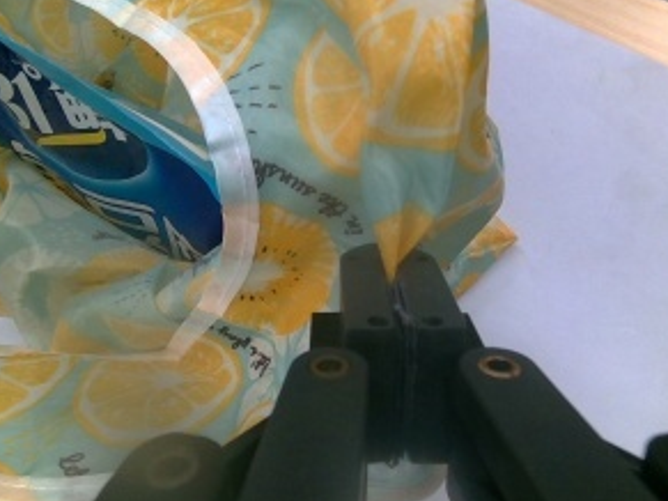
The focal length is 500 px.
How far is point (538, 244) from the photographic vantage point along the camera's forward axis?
0.331 metres

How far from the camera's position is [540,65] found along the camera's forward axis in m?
0.365

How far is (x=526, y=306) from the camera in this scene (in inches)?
12.66

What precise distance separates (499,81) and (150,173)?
289 mm

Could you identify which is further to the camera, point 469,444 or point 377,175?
point 377,175

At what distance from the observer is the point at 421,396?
3.19 inches

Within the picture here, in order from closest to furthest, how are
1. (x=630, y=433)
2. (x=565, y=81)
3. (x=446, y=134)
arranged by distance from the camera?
1. (x=446, y=134)
2. (x=630, y=433)
3. (x=565, y=81)

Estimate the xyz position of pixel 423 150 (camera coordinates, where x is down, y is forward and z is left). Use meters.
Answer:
(-0.019, 0.094, -0.017)

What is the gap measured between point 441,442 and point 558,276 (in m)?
0.276

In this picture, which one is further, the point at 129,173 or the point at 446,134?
the point at 129,173

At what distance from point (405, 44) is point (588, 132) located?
311 millimetres

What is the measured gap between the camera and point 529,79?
0.364 meters

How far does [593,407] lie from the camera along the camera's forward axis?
30.1cm

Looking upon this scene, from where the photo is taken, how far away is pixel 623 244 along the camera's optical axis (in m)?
0.324

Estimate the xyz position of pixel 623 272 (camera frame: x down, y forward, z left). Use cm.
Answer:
(1.4, 31.9, -18.7)

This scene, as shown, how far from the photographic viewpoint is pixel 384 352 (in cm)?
8.0

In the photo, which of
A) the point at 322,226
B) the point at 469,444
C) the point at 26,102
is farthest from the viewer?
the point at 26,102

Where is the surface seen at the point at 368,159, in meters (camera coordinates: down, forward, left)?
(-0.017, 0.096, -0.007)

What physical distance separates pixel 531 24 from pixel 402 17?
1.129ft

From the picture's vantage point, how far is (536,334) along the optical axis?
316 millimetres

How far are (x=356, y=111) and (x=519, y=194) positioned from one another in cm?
27.4

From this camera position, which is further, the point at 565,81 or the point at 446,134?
the point at 565,81

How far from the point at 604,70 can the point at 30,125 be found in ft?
1.193
